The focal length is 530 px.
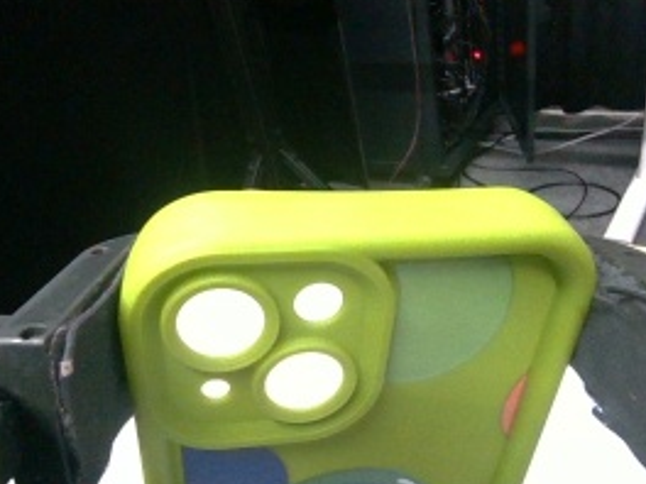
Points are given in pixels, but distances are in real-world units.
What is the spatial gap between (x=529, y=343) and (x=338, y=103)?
4.918 ft

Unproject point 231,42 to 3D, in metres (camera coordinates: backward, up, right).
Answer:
(-1.467, 0.558, -0.257)

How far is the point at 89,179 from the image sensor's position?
1221 mm

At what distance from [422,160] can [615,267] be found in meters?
1.678

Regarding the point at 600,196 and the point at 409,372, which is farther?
the point at 600,196

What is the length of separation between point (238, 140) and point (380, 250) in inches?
64.88

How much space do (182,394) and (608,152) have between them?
6.609 feet

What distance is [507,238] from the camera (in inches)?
3.02

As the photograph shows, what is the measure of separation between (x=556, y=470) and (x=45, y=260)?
113.3 centimetres

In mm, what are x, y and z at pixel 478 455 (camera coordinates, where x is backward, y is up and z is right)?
(-95, -38, 27)

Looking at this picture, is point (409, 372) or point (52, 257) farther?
point (52, 257)

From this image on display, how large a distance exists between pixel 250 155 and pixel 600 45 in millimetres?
1314

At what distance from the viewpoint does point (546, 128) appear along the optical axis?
2046 millimetres

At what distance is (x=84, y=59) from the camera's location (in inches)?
45.62

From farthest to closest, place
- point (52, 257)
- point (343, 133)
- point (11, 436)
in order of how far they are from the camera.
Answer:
point (343, 133) → point (52, 257) → point (11, 436)

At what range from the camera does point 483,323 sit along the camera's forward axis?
84 millimetres

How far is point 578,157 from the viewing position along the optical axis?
1.824m

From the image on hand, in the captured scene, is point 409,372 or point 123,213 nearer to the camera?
point 409,372

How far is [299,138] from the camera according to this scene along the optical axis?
5.465 feet

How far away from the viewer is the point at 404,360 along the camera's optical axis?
0.277 feet

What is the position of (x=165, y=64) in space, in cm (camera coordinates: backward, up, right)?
(-136.2, 46.3, -41.2)

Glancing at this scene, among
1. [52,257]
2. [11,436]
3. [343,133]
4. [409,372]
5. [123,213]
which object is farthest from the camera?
[343,133]

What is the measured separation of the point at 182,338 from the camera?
0.076 meters
